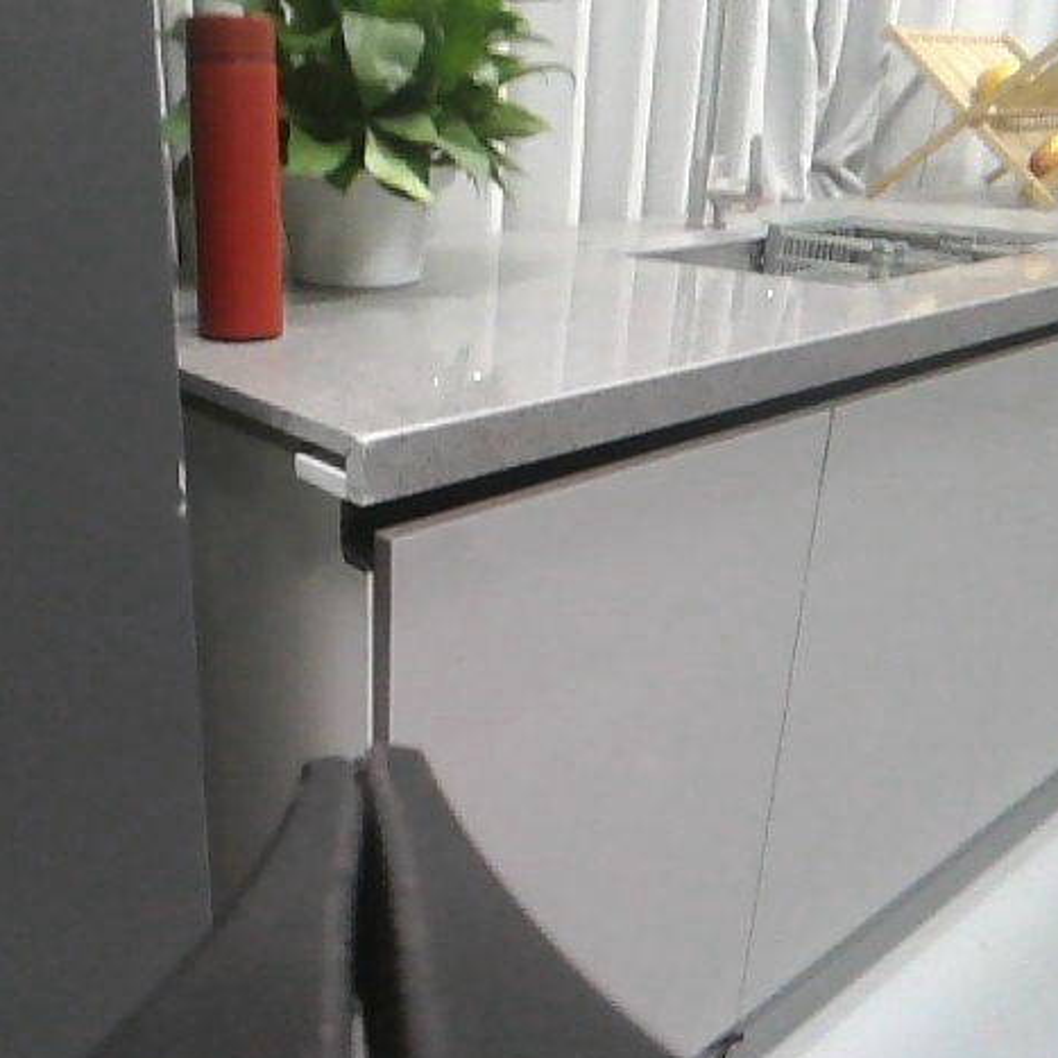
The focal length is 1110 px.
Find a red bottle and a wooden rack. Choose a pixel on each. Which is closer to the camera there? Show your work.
Red bottle: at (234, 175), depth ≈ 81.0 cm
Wooden rack: at (1002, 103), depth ≈ 184.3 cm
Compare the depths: 81.0 < 184.3
Answer: red bottle
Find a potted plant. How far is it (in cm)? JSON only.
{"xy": [370, 128], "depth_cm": 97.7}
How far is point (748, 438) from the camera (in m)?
0.876
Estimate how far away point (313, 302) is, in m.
1.051
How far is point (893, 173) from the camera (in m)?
1.955
